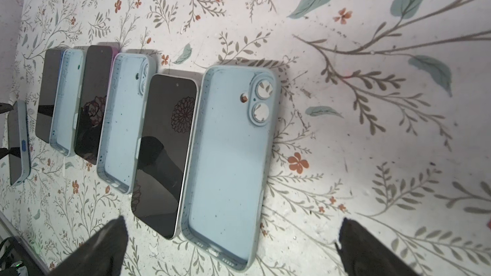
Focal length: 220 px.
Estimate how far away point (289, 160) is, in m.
0.166
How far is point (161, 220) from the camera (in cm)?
21.7
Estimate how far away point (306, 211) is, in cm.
15.7
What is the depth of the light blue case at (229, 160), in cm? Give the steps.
Physical size ≈ 15.4 cm
Edge pixels: (214, 256), (244, 66)
Apparent size = √((244 − 214)² + (256 − 66)²) = 192 px
Distance from the camera = focal length × physical size ÷ apparent size = 220 × 15.4 ÷ 192 = 17.6 cm
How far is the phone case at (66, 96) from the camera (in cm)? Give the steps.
Physical size ≈ 15.4 cm
Edge pixels: (61, 152), (72, 49)
Apparent size = √((72 − 61)² + (152 − 49)²) = 104 px
Distance from the camera = focal length × physical size ÷ apparent size = 220 × 15.4 ÷ 104 = 32.6 cm
